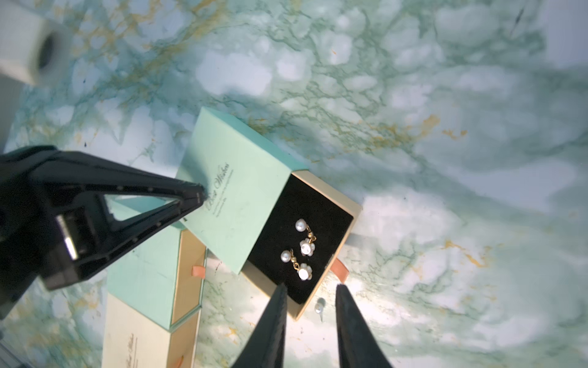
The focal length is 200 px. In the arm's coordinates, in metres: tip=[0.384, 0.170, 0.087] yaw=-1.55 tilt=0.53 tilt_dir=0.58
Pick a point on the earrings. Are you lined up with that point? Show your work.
Earrings: at (307, 248)
Spot straight below the gripper: (327, 258)
Gap right in the picture ≈ -0.015 m
Gap up in the picture ≈ 0.004 m
Picture right, in the arm's axes = (cos(yaw), sin(yaw)) = (cos(-1.55), sin(-1.55)) = (0.021, -1.000)
Picture up, in the arm's axes = (-sin(yaw), cos(yaw)) = (1.000, 0.021)
Move = gap right · picture right + gap up · picture up = -0.015 · (0.021, -1.000) + 0.004 · (1.000, 0.021) = (0.004, 0.015) m
Goal = tip + move = (0.384, 0.170) + (0.004, 0.015) = (0.388, 0.185) m
Distance to move = √(0.004² + 0.015²) = 0.016 m
Lined up (within 0.02 m)? 0.016 < 0.02, so yes
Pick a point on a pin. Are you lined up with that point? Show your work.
Pin: at (318, 307)
Spot straight below the gripper: (327, 258)
Gap right in the picture ≈ -0.012 m
Gap up in the picture ≈ -0.050 m
Picture right, in the arm's axes = (cos(yaw), sin(yaw)) = (cos(-1.55), sin(-1.55)) = (0.021, -1.000)
Picture up, in the arm's axes = (-sin(yaw), cos(yaw)) = (1.000, 0.021)
Move = gap right · picture right + gap up · picture up = -0.012 · (0.021, -1.000) + (-0.050) · (1.000, 0.021) = (-0.050, 0.011) m
Goal = tip + move = (0.384, 0.170) + (-0.050, 0.011) = (0.334, 0.181) m
Distance to move = √((-0.050)² + 0.011²) = 0.051 m
Lined up (within 0.02 m)? 0.051 ≥ 0.02, so no
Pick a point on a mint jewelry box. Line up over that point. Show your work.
Mint jewelry box: at (235, 191)
Spot straight below the gripper: (327, 258)
Gap right in the picture ≈ -0.070 m
Gap up in the picture ≈ 0.041 m
Picture right, in the arm's axes = (cos(yaw), sin(yaw)) = (cos(-1.55), sin(-1.55)) = (0.021, -1.000)
Picture up, in the arm's axes = (-sin(yaw), cos(yaw)) = (1.000, 0.021)
Move = gap right · picture right + gap up · picture up = -0.070 · (0.021, -1.000) + 0.041 · (1.000, 0.021) = (0.040, 0.071) m
Goal = tip + move = (0.384, 0.170) + (0.040, 0.071) = (0.424, 0.241) m
Distance to move = √(0.040² + 0.071²) = 0.081 m
Already lined up (within 0.02 m)? 0.081 ≥ 0.02, so no
